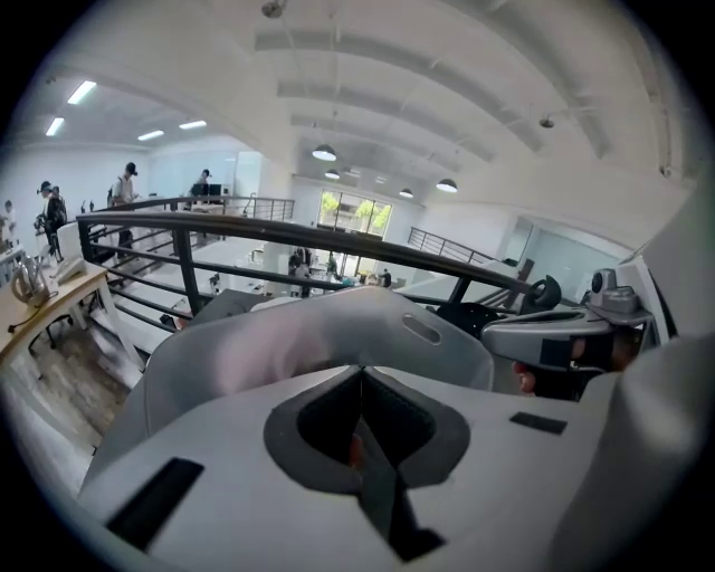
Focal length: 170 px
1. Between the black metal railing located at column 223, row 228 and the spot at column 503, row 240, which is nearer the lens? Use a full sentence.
Looking at the spot at column 503, row 240 and the black metal railing located at column 223, row 228, what sits nearer the lens is the black metal railing located at column 223, row 228.
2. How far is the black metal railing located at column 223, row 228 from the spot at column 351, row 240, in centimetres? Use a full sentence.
The real-world distance between the black metal railing located at column 223, row 228 and the spot at column 351, row 240 is approximately 49.0 centimeters.
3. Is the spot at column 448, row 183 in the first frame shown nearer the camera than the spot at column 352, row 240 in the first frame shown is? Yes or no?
no
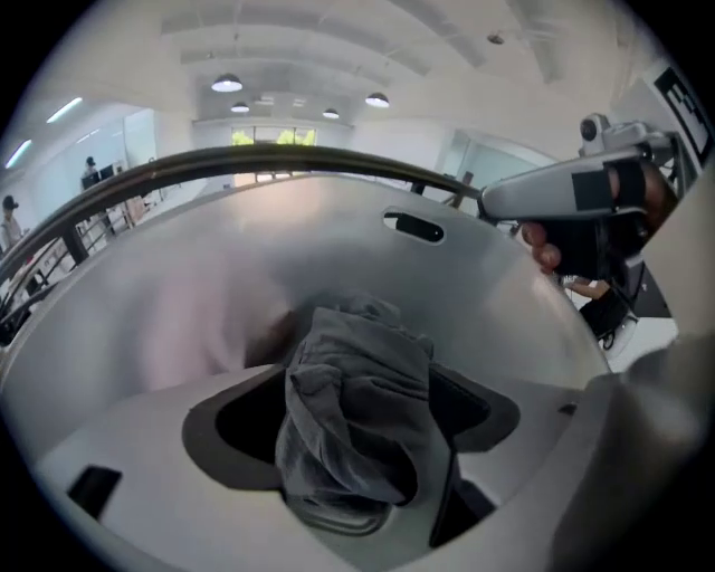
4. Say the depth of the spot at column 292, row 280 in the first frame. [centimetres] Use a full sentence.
From where the picture was taken, the spot at column 292, row 280 in the first frame is about 71.2 centimeters away.
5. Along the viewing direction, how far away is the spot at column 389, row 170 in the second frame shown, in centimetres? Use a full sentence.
The scene depth at the spot at column 389, row 170 in the second frame shown is 57.1 centimeters.
